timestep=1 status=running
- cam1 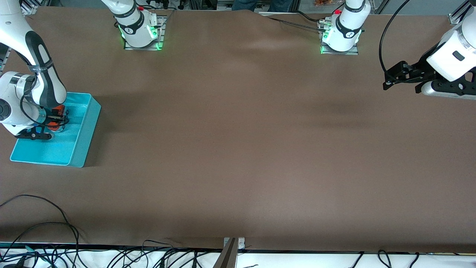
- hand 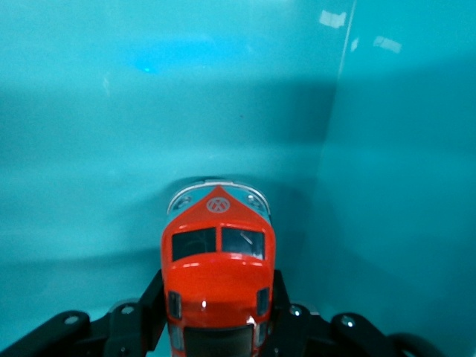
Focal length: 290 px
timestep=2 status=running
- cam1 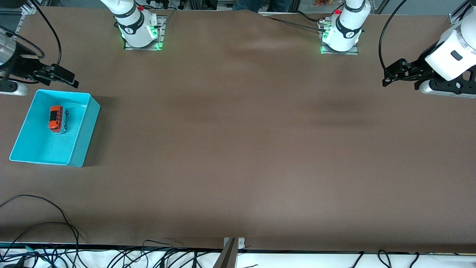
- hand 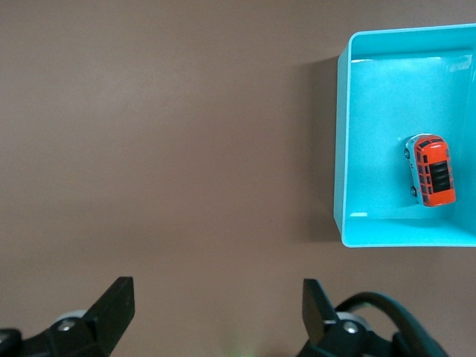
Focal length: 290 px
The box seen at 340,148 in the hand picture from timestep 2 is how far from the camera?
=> ~47.5 cm
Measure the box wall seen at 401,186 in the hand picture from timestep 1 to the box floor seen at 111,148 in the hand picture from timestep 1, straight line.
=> ~13.2 cm
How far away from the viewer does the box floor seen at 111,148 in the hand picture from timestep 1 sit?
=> ~13.8 cm
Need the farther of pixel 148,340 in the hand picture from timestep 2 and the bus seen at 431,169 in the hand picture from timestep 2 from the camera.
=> pixel 148,340 in the hand picture from timestep 2
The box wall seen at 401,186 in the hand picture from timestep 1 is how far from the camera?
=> ~11.9 cm
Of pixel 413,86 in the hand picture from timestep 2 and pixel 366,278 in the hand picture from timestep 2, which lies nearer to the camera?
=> pixel 413,86 in the hand picture from timestep 2
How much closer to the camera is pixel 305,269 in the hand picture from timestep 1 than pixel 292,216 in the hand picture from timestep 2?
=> 37.2 cm
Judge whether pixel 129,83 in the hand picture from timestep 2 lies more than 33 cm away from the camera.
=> yes
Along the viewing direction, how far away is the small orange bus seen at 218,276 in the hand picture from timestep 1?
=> ~10.9 cm
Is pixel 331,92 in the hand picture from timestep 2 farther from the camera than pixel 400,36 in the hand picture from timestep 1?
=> yes
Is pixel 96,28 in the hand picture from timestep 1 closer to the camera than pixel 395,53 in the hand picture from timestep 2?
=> yes
